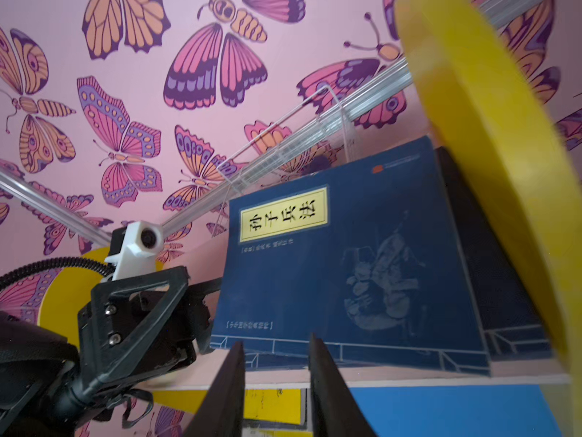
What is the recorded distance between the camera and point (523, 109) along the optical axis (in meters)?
0.071

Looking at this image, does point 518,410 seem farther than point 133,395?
Yes

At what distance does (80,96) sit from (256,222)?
502 mm

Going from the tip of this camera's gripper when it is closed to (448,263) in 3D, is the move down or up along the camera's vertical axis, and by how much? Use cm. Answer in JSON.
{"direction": "up", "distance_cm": 2.7}

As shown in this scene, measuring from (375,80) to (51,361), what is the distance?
489 mm

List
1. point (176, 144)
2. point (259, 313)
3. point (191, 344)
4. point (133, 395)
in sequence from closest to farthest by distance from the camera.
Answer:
1. point (259, 313)
2. point (133, 395)
3. point (191, 344)
4. point (176, 144)

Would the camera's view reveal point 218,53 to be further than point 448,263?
Yes

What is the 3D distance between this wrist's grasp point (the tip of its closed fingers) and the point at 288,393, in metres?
0.358

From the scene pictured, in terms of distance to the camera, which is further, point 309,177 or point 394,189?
point 309,177

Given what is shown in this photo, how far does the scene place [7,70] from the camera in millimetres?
425

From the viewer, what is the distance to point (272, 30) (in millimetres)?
363

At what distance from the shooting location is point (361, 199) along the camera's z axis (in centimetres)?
17.6

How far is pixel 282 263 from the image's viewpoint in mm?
193

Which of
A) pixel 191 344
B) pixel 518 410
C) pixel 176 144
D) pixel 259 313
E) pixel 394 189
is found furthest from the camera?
pixel 176 144

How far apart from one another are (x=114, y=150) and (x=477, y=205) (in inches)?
25.77

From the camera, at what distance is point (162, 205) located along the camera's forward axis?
642mm

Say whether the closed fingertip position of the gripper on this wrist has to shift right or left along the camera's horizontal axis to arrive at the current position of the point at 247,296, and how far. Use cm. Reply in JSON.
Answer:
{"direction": "left", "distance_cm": 3.1}

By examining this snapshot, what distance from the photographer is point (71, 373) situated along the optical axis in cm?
19.9

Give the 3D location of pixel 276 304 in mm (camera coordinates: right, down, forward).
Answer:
(-11, 60, 184)

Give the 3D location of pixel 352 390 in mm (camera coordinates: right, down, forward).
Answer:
(96, 256, 403)

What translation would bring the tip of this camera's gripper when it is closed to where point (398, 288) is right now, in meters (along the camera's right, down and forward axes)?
(0.066, -0.012, 0.049)

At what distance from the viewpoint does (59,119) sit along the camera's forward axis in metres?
0.489

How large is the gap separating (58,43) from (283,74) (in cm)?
39.2

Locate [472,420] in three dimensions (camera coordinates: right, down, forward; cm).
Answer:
(21.7, 22.6, 31.3)

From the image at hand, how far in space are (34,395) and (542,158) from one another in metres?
0.346

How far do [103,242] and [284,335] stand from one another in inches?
32.44

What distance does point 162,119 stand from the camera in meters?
0.474
